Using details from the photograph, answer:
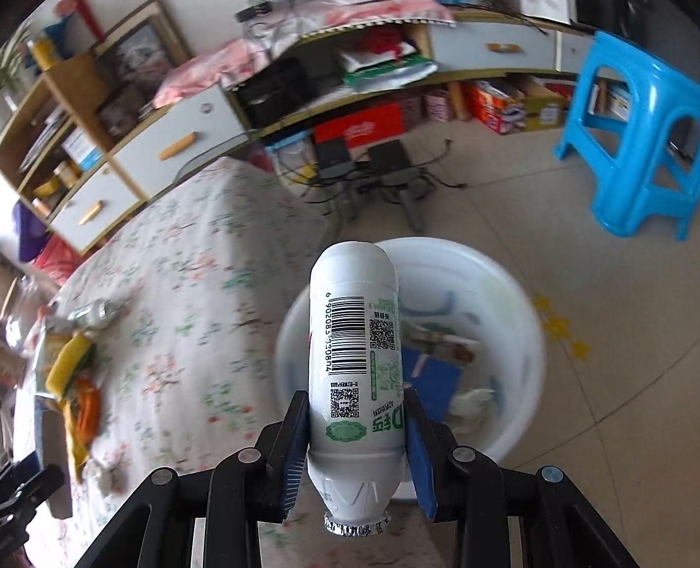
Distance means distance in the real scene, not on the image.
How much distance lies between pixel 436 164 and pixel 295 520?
833 millimetres

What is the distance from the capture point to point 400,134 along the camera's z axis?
89.1 centimetres

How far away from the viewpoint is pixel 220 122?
65.8cm

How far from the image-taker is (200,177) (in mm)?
396

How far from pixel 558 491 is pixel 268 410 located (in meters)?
0.174

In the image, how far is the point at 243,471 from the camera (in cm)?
6.3

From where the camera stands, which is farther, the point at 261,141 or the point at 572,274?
the point at 261,141

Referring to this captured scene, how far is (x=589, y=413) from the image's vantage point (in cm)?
34.7

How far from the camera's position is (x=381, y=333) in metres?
0.108

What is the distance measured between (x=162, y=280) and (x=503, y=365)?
356mm

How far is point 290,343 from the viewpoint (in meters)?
0.219

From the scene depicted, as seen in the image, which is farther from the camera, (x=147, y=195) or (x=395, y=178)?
(x=147, y=195)

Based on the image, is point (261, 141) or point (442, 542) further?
point (261, 141)

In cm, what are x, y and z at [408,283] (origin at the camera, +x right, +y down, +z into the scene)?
(5.3, -0.1, 27.0)

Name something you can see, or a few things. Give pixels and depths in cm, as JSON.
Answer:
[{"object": "white basin", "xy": [516, 321], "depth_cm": 18.3}, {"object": "white yogurt bottle", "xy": [355, 350], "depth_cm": 10.2}]

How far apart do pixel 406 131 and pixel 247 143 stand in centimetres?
50.5

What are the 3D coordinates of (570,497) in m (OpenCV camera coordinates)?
(0.056, 0.051, 0.045)

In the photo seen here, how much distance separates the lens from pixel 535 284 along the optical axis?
19.83 inches
